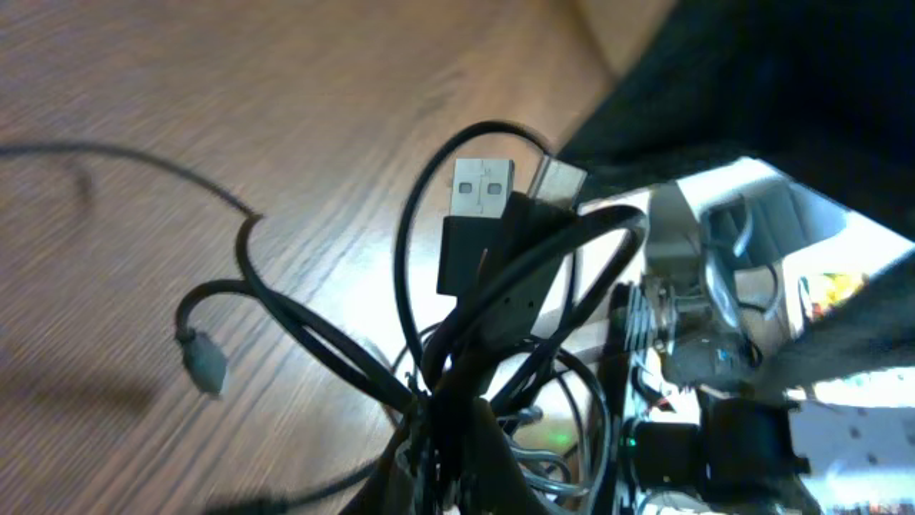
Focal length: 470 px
Query: The length of the plug at column 205, row 359 is what (cm)? A rough figure will do.
Result: 3cm
